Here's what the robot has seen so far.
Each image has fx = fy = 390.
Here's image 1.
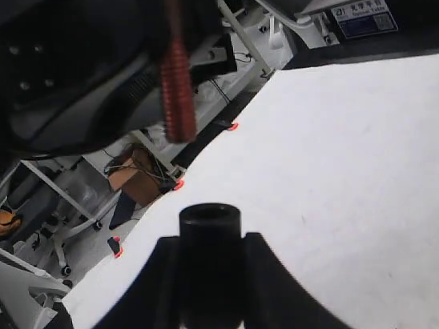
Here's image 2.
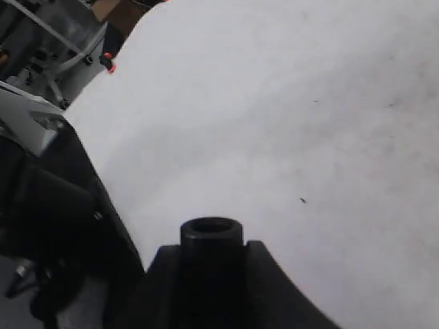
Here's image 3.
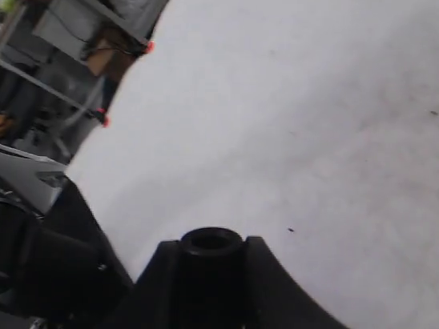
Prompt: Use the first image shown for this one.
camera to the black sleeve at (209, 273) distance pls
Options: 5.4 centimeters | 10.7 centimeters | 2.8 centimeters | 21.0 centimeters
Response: 10.7 centimeters

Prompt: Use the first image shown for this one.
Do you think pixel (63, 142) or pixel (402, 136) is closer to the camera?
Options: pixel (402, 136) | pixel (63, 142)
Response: pixel (63, 142)

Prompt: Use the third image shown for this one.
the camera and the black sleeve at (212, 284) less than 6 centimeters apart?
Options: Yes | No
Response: No

